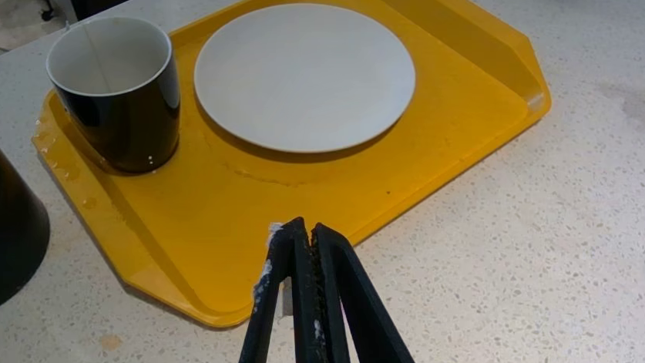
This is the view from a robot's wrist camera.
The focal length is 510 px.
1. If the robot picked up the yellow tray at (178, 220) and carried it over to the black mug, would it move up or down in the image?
up
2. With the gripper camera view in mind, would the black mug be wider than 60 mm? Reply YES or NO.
YES
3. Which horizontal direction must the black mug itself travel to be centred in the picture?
right
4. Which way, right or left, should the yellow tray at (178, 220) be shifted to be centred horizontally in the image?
right
